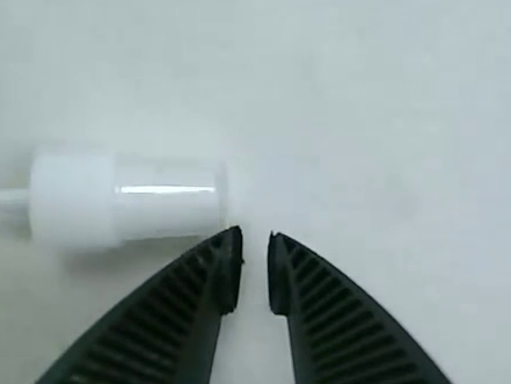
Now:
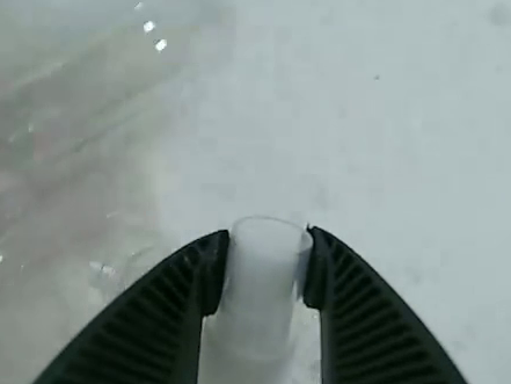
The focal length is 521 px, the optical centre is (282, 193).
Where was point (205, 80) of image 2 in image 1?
out of view
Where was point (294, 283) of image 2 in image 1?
moved
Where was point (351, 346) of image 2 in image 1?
on the gripper
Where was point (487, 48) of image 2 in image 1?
out of view
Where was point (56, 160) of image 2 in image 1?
out of view
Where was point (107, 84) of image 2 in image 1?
out of view
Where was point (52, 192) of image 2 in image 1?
out of view
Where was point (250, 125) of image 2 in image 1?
out of view
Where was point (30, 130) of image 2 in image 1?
out of view
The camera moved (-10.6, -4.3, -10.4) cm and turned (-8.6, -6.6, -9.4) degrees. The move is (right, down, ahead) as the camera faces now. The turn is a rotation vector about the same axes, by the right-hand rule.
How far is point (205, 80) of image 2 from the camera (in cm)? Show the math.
Match in image 1: out of view, so can't triangulate
Estimated depth ≈ 22.8 cm
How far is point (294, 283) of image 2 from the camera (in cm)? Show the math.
Match in image 1: it moved, so can't triangulate
Estimated depth ≈ 13.5 cm
